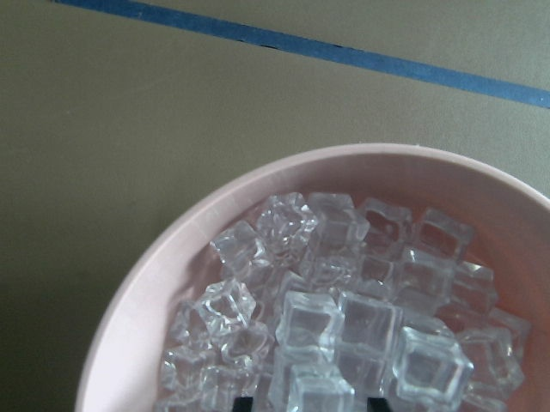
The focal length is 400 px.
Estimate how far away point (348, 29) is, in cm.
23.2
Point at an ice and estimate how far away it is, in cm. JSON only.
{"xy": [440, 235], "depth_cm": 18.1}
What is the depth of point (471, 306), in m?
0.18
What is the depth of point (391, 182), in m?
0.17
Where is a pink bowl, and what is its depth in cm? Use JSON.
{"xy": [413, 176], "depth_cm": 15.4}
